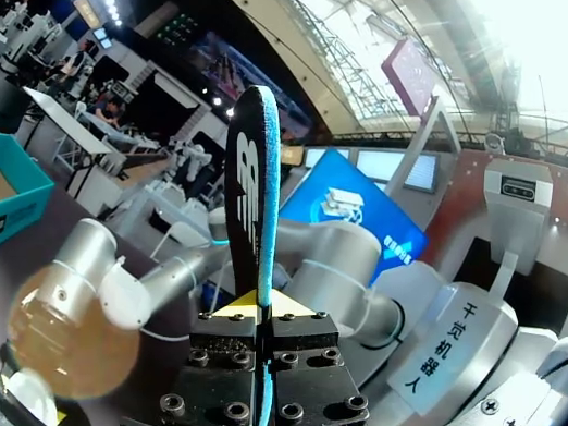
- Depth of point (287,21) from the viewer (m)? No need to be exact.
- roughly 4.4 metres
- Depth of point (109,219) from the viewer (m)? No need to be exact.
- roughly 2.2 metres
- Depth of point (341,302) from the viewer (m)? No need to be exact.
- roughly 0.3 metres
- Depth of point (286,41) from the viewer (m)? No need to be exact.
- roughly 4.6 metres
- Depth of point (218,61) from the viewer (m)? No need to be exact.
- roughly 5.0 metres
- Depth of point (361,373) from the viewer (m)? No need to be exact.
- roughly 0.4 metres
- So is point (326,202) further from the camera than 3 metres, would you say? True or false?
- false
